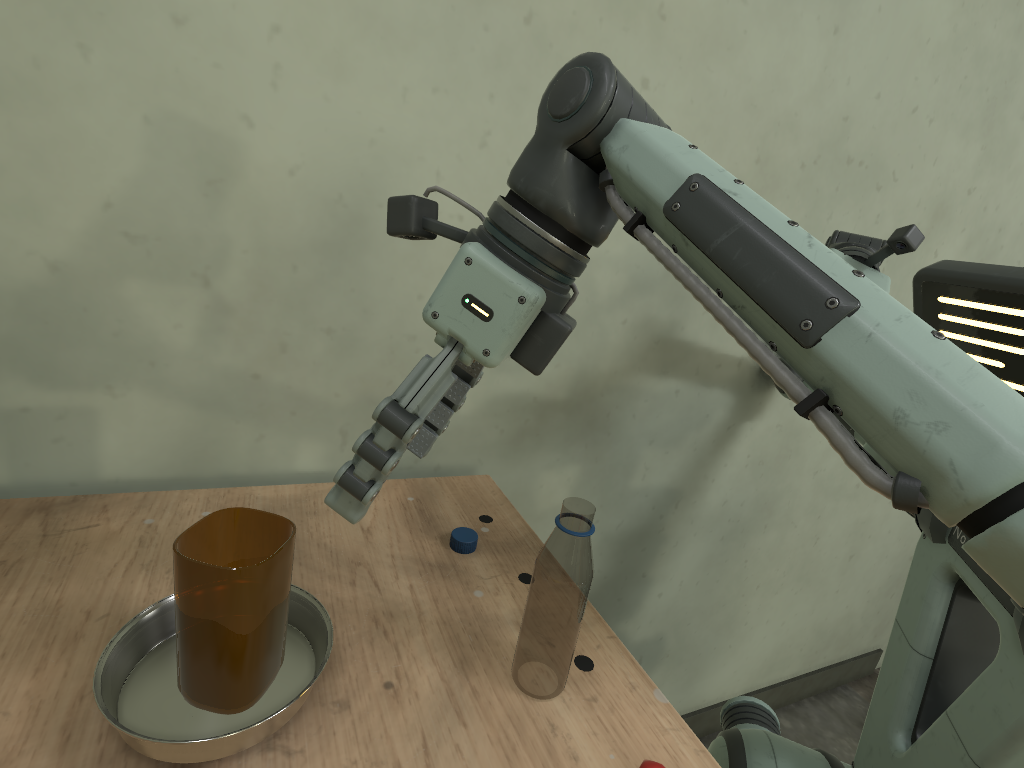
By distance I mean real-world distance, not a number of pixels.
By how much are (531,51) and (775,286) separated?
0.635 meters

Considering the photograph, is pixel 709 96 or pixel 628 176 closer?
pixel 628 176

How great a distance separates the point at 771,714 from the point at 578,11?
1.094 meters

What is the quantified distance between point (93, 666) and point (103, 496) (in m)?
0.257

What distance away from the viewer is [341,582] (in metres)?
0.524

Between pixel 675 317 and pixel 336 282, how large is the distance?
0.574 m

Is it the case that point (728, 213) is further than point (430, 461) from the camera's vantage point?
No

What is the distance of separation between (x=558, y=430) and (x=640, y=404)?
172 millimetres

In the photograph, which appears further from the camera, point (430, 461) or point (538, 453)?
point (538, 453)

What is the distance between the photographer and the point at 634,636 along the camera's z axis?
1191mm

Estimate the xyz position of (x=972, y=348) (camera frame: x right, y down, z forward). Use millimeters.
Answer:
(425, -33, 484)

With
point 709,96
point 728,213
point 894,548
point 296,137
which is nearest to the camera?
point 728,213

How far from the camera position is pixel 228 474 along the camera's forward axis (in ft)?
2.278

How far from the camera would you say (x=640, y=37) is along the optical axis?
2.399ft

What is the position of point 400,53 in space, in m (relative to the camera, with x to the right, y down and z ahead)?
(-0.131, -0.388, 0.616)

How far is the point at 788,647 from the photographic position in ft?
4.994

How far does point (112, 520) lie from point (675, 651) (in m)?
1.209

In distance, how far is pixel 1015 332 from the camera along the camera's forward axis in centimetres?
44.2

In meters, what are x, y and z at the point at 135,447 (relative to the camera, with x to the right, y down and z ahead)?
(-0.457, 0.077, 0.637)

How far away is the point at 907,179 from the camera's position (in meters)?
1.062

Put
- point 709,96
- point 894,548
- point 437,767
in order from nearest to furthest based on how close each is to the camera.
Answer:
point 437,767, point 709,96, point 894,548

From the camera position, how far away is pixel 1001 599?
1.600 feet

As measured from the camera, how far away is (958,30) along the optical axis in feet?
3.226
